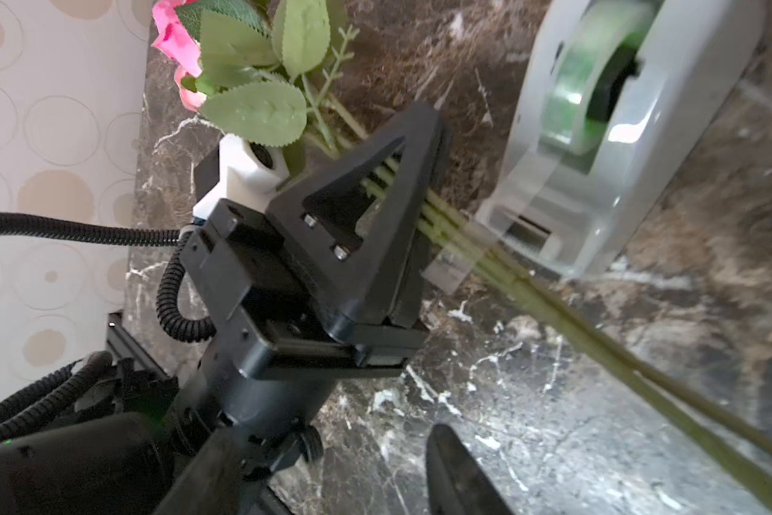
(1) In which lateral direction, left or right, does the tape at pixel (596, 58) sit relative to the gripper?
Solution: right
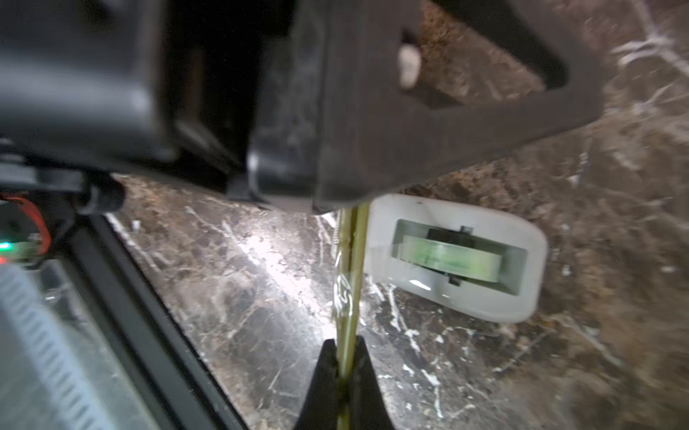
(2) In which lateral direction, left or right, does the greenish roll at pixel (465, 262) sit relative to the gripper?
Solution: right
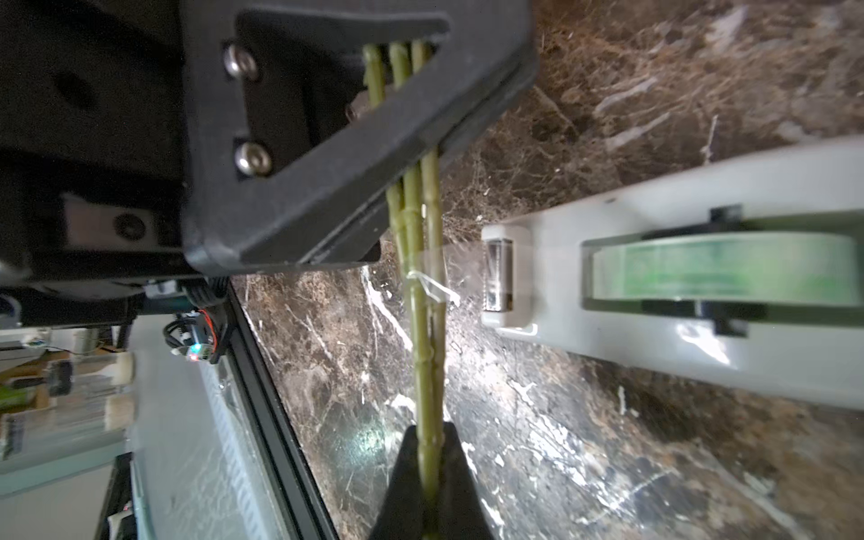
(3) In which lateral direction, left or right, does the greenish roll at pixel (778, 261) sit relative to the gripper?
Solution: right
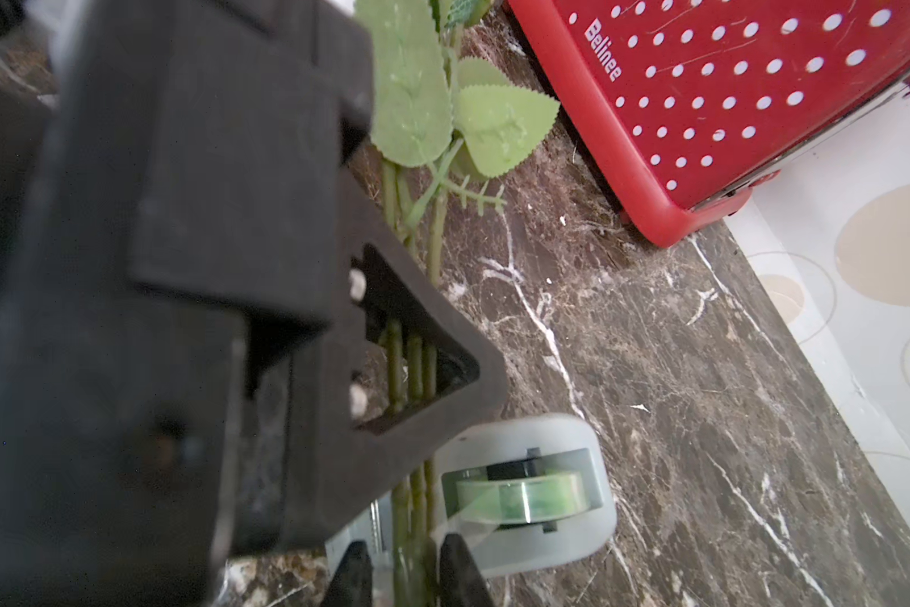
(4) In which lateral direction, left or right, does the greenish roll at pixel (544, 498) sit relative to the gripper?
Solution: right
